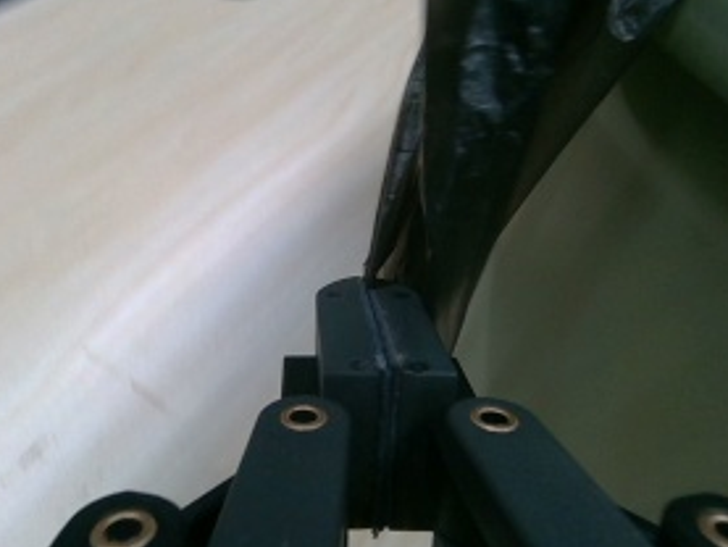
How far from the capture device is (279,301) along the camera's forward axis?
10.43 inches

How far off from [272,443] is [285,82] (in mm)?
331

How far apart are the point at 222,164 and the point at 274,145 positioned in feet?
0.110

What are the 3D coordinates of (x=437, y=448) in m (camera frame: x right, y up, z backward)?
(0.010, -0.024, -0.080)

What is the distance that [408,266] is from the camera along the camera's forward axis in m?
0.125

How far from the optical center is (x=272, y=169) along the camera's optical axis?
315 mm

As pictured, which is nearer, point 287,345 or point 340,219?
point 287,345

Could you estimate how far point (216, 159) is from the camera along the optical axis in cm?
31.3

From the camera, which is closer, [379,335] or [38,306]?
[379,335]

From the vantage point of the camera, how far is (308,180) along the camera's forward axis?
31.5 cm

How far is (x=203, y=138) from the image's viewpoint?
32.2 cm

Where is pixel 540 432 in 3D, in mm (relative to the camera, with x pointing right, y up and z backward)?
(21, -19, -70)

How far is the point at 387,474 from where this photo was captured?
0.083 metres

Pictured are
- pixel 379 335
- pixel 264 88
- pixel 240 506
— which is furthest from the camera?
pixel 264 88

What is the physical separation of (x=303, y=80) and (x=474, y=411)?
1.081 feet

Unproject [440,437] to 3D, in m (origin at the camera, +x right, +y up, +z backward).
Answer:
(0.010, -0.021, -0.075)

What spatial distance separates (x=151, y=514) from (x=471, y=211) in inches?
2.86

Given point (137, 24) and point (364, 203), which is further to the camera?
point (137, 24)

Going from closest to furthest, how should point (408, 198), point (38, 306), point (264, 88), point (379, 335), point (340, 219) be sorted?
point (379, 335), point (408, 198), point (38, 306), point (340, 219), point (264, 88)

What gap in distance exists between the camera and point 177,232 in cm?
27.9

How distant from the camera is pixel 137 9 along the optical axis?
38.7cm

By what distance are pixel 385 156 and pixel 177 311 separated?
154 mm
